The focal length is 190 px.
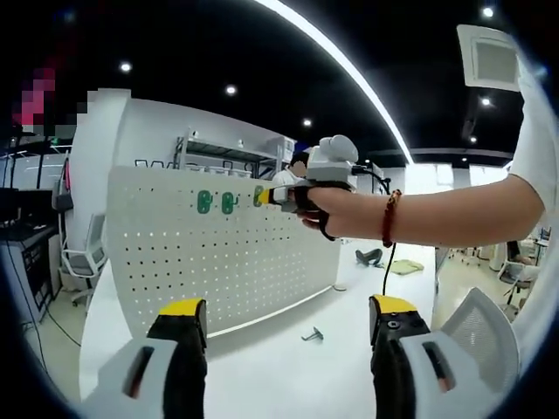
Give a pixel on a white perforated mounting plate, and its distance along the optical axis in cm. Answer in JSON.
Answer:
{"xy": [219, 254], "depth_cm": 36.2}

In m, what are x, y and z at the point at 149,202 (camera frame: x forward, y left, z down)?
(0.258, 0.233, -0.020)

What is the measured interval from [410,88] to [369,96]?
1086 mm

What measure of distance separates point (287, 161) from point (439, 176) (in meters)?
4.88

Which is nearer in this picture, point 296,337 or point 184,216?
point 184,216

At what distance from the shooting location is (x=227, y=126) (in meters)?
2.84

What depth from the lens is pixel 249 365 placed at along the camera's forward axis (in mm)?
273

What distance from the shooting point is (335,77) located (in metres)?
2.22

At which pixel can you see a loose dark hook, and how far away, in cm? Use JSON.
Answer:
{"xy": [314, 335], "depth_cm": 38.4}

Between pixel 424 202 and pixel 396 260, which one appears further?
pixel 396 260

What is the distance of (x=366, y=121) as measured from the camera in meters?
3.51

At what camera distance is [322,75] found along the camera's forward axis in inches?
87.34

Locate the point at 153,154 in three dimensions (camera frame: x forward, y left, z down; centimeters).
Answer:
(202.6, 184.9, -83.8)

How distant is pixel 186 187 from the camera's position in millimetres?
304

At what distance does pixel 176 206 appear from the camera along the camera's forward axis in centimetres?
29.5

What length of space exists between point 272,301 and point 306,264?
0.515ft

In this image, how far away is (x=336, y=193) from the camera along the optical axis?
236 mm

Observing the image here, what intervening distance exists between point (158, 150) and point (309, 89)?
2.59 meters

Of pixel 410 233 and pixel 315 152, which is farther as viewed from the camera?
pixel 315 152

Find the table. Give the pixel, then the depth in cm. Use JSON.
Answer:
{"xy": [288, 367], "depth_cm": 27.5}
